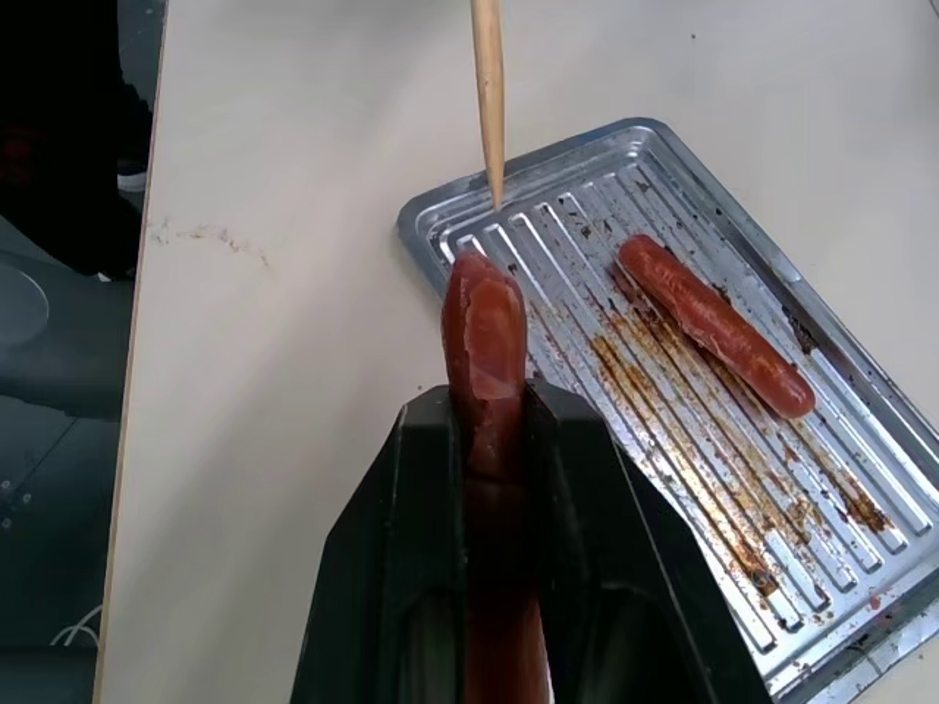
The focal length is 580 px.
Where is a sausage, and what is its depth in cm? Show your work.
Position in the image: (706, 316)
Opposite edges: (625, 242), (808, 412)
Size in pixels = √((808 - 625)² + (412 - 242)²) = 250 px
True size ≈ 9.2 cm
Depth = focal length · true size / size in pixels = 580 · 9.2 / 250 = 21.3 cm
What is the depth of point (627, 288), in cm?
23.6
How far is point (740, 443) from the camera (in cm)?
21.5
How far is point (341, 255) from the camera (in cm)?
23.3
